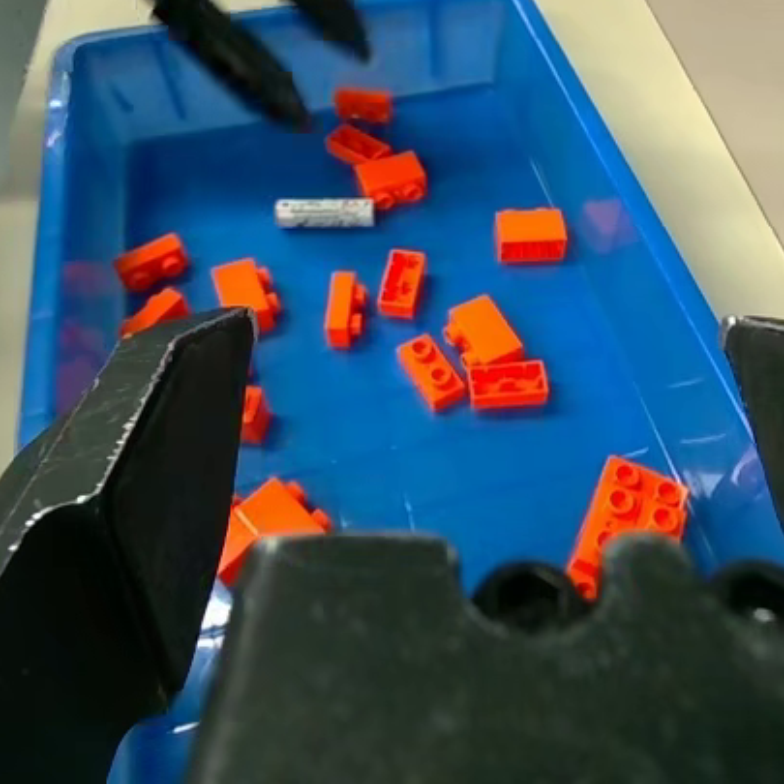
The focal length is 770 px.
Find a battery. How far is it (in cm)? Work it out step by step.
Location: (351, 211)
Endpoints: (275, 212), (372, 212)
Apparent size = 372 - 275 = 97 px
Real size ≈ 4.4 cm
Distance = focal length * real size / apparent size = 770 * 4.4 / 97 = 34.9 cm
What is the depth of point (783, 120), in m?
0.416
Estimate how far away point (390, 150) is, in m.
0.385
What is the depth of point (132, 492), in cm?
6.2
